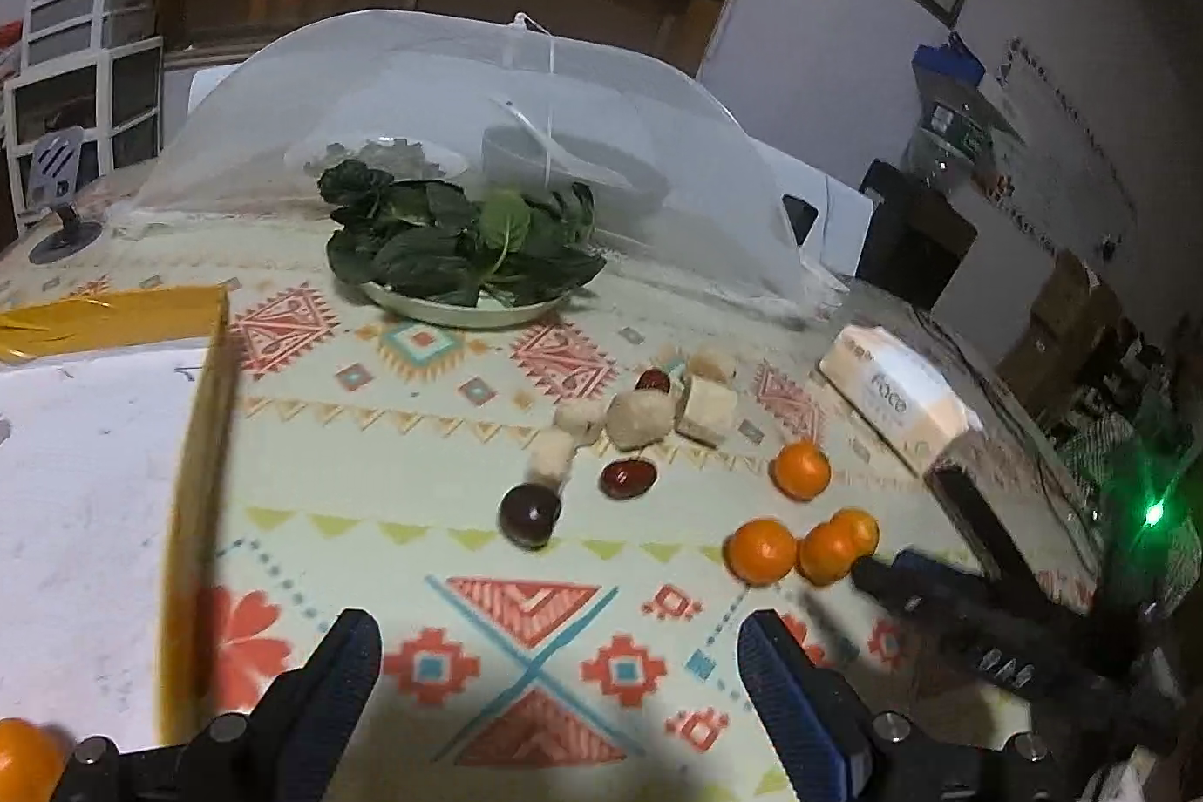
Would pushing the dark fruit located at 528,514 away from the round fruit located at 761,554 send it rightward in this image? no
If a tool sweeps the dark fruit located at 528,514 rightward in the camera image, does the dark fruit located at 528,514 get closer to the round fruit located at 761,554? yes
